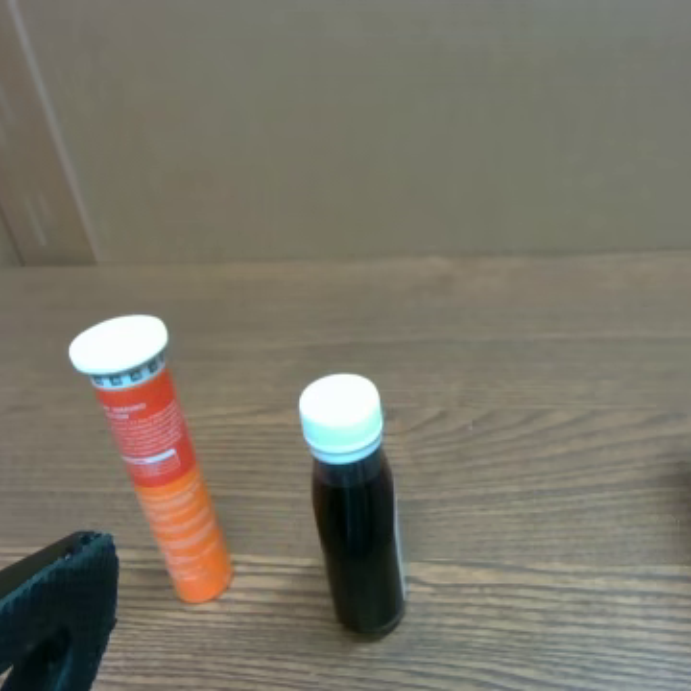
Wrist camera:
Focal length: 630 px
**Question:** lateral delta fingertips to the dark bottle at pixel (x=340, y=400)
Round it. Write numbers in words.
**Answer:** One inch to the left

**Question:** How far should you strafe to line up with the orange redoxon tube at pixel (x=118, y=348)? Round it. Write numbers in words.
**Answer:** Four inches to the left

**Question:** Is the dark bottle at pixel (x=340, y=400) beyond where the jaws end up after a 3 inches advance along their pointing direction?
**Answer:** Yes

